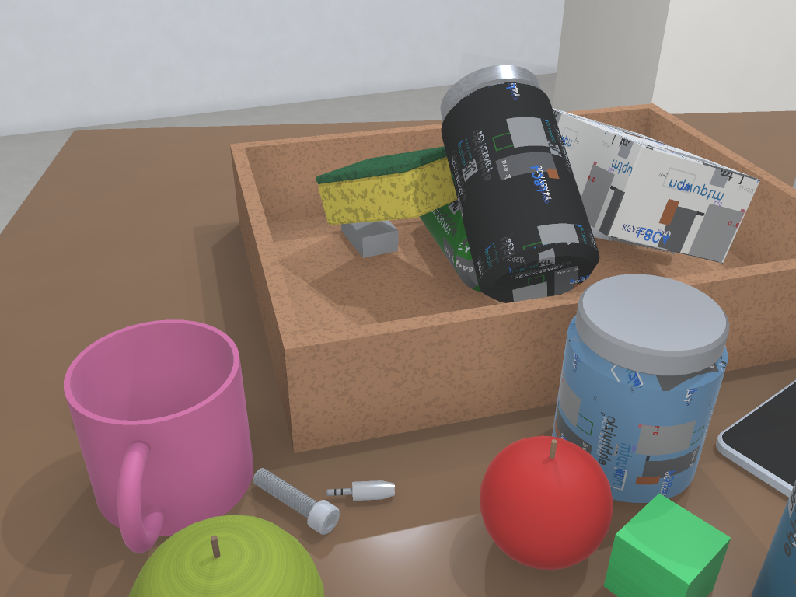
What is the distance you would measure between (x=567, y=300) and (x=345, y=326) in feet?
0.565

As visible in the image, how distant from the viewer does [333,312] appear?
0.575m

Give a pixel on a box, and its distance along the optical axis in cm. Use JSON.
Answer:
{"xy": [654, 190], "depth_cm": 52.1}

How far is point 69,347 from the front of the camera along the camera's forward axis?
542 mm

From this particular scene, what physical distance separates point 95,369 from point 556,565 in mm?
257

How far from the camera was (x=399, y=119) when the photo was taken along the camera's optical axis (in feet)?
9.588

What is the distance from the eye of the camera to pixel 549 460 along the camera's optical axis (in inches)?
14.51

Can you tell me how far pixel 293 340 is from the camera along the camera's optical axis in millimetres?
422

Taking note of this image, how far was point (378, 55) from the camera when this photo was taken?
121.89 inches

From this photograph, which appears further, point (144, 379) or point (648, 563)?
point (144, 379)

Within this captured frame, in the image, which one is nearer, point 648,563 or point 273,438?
point 648,563

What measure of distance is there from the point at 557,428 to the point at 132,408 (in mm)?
243

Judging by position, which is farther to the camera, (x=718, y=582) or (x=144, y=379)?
(x=144, y=379)

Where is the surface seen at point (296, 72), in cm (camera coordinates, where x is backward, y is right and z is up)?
(-301.5, -39.0, 86.9)

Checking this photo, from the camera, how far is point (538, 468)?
36.6 cm

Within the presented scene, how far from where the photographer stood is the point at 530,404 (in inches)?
19.22

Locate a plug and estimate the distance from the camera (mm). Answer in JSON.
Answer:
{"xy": [366, 490], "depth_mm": 420}

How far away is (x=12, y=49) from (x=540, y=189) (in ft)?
8.772

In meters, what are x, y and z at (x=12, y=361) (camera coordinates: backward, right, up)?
(-0.529, -0.260, -0.042)
